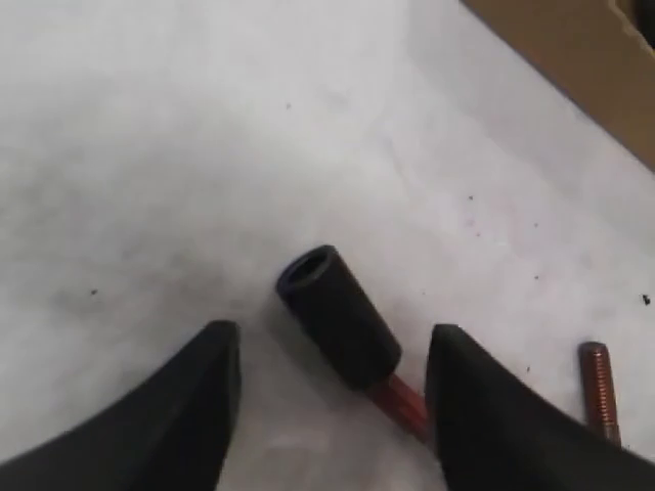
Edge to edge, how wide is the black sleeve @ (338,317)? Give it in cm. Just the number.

1.7

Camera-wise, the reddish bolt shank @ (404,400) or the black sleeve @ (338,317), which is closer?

black sleeve

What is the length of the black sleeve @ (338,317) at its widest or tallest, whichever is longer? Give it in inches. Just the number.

1.4

